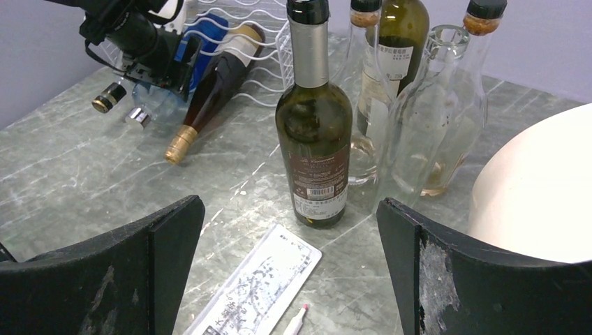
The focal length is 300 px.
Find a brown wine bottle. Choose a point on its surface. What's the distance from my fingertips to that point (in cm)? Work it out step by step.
Where the fingertips would meet: pixel (289, 204), depth ≈ 14.9 cm
Brown wine bottle: pixel (231, 64), depth ≈ 55.0 cm
Forward = object depth - fingertip depth = 55.0 - 14.9 = 40.1 cm
Right of the fingertips ≈ -12.2 cm
Down from the fingertips ≈ -20.3 cm
Straight-line distance = sqrt(forward^2 + right^2 + down^2) = sqrt(40.1^2 + (-12.2)^2 + (-20.3)^2) = 46.6 cm
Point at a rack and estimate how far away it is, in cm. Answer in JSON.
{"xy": [262, 13], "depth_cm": 78.5}
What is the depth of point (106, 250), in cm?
8.0
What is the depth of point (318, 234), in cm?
40.8
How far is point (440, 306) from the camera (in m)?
0.08
